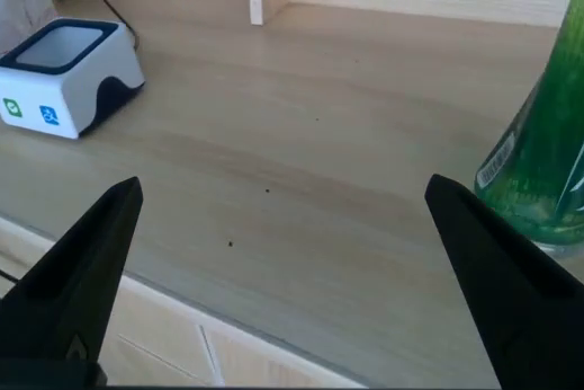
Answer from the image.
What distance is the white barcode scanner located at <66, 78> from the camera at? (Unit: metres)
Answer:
0.311 metres
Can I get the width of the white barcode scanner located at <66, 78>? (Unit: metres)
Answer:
0.145 metres
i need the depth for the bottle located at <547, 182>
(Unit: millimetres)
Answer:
195 millimetres
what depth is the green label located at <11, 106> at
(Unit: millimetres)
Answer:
341 millimetres
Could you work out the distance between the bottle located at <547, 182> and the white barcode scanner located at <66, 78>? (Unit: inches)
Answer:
13.8 inches
